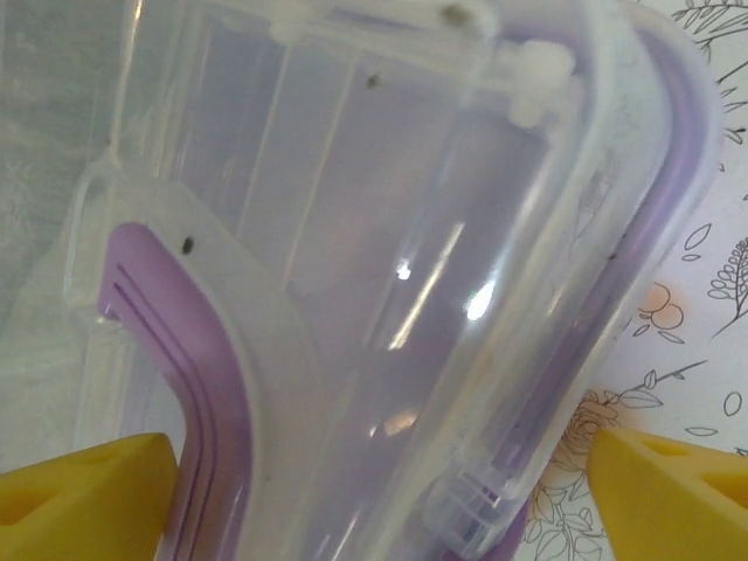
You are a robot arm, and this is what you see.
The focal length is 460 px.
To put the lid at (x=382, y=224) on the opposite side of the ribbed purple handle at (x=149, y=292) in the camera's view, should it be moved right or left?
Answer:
Left
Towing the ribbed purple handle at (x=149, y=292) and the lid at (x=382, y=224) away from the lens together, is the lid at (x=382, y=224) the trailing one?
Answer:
No
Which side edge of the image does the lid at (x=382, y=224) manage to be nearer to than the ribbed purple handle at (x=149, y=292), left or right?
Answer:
Right
